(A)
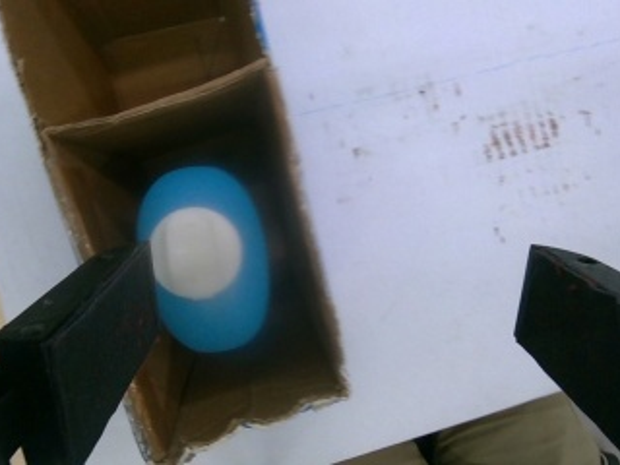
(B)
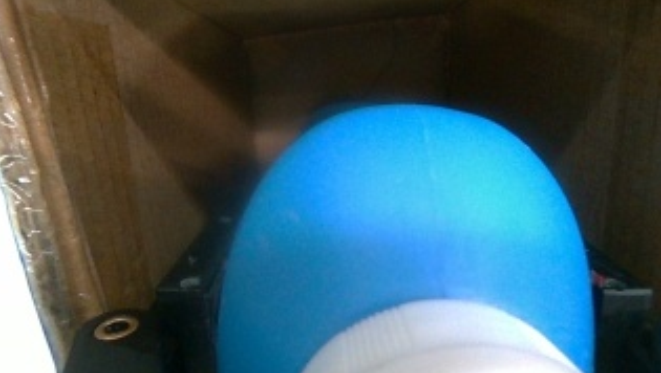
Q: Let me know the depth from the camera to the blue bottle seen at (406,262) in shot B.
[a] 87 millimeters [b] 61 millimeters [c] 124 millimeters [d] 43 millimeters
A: b
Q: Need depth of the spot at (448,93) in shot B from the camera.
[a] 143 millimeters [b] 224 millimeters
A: b
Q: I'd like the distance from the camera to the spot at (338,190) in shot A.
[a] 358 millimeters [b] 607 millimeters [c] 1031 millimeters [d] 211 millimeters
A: a
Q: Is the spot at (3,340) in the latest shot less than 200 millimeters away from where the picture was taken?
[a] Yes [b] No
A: b
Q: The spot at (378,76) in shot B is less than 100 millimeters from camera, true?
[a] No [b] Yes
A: a
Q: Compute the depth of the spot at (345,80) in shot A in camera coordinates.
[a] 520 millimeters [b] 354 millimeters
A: b
